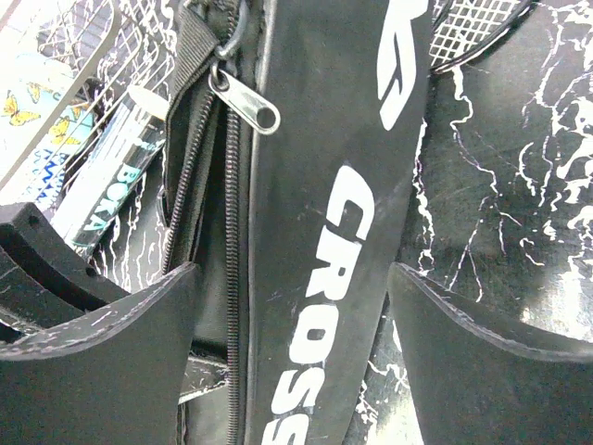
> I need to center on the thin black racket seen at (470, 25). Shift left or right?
Right, as far as I can tell.
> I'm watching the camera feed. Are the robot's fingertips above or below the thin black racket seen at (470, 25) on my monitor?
The robot's fingertips appear below the thin black racket seen at (470, 25) in the frame.
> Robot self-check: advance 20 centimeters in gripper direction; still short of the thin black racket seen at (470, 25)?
yes
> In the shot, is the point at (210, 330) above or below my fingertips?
The point at (210, 330) appears below the fingertips in the shot.
